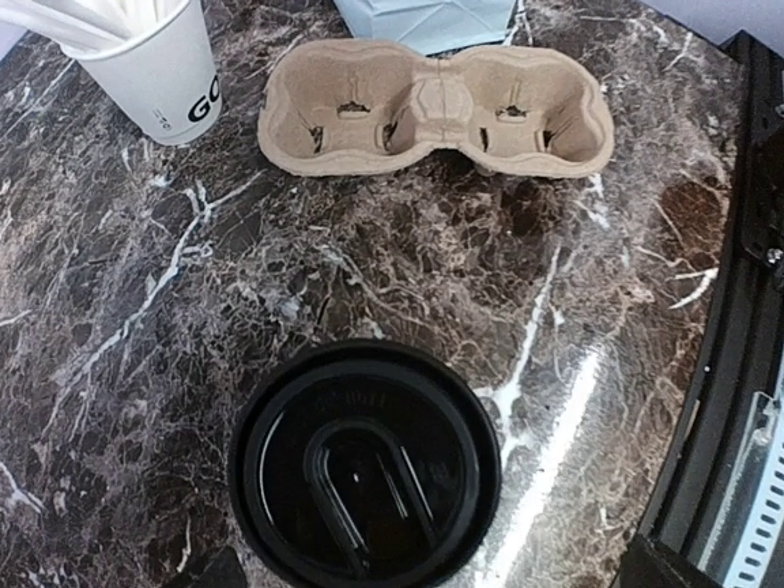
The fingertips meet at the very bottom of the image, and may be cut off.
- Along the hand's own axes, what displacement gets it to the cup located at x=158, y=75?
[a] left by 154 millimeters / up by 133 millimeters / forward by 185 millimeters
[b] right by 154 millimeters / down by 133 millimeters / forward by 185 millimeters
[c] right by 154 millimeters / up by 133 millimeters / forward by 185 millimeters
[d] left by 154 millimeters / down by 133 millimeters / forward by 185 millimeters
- [a] left by 154 millimeters / up by 133 millimeters / forward by 185 millimeters
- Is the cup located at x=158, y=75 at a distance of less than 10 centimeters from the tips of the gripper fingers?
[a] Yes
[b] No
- [b] No
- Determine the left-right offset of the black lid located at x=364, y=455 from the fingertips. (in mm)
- left by 20 millimeters
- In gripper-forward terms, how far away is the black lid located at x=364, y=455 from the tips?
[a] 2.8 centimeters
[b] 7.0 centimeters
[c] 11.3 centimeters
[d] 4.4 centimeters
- [d] 4.4 centimeters
